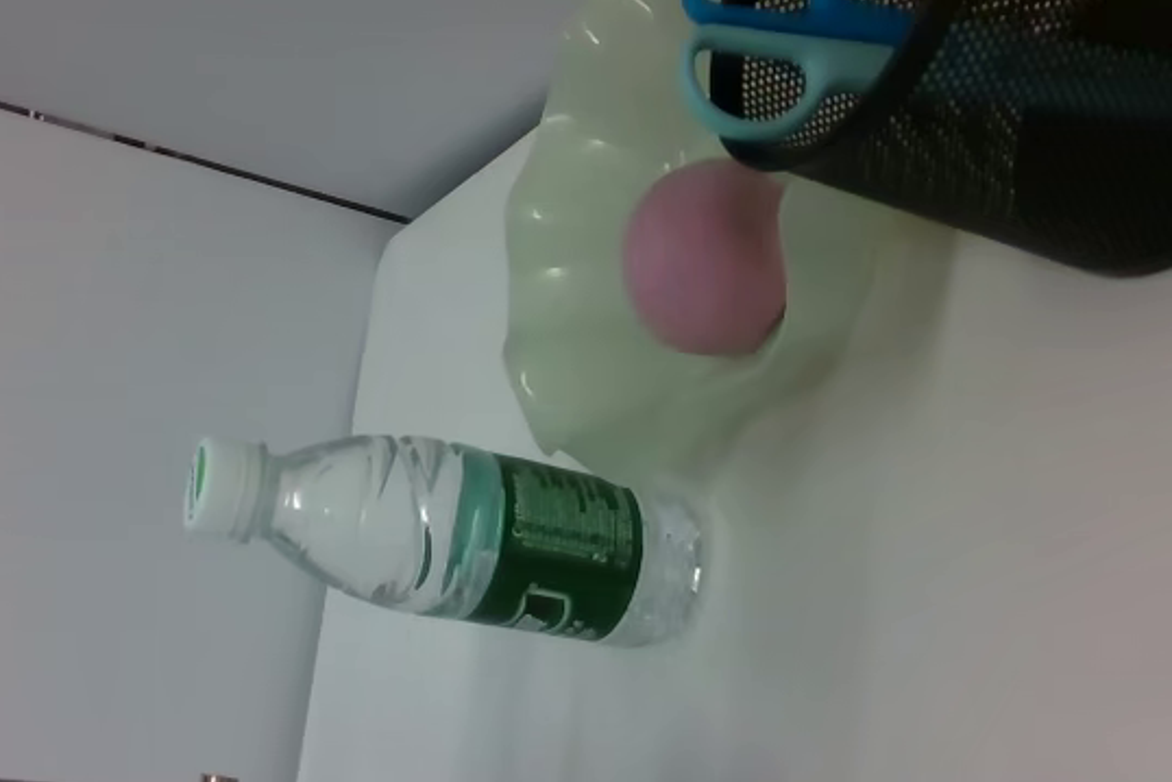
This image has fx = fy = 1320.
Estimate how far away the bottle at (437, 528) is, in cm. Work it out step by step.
Physical span ≈ 17.8 cm
Endpoints: (190, 474), (698, 587)
Span in pixels = √((698 − 190)² + (587 − 474)²) = 520 px
Distance = focal length × physical span ÷ span in pixels = 1320 × 17.8 ÷ 520 = 45.2 cm
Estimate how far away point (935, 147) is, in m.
0.28
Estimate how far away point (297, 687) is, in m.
0.87
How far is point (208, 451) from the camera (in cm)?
41.3
